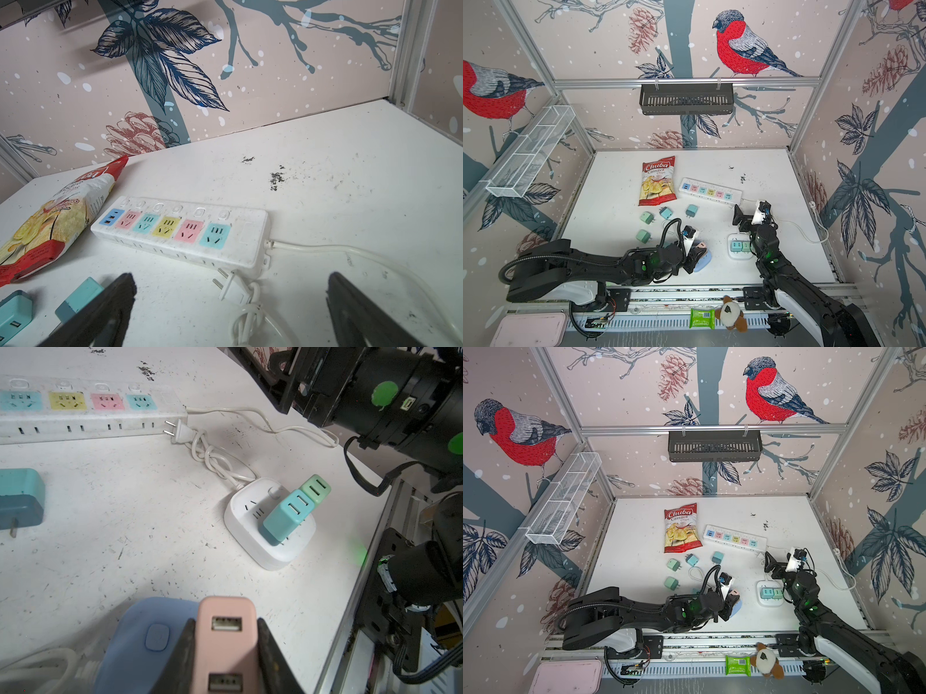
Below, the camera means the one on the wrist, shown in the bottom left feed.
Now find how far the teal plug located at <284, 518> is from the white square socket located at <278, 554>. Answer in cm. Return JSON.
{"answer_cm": 4.4}
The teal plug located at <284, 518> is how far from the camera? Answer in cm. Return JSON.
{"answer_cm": 18.3}
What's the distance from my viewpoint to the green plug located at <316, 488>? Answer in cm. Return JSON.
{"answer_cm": 21.0}
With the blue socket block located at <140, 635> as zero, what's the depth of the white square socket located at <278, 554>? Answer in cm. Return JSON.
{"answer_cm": 7.6}
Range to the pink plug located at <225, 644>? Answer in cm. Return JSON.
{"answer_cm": 7.8}
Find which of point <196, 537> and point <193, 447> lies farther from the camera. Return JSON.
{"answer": "point <193, 447>"}
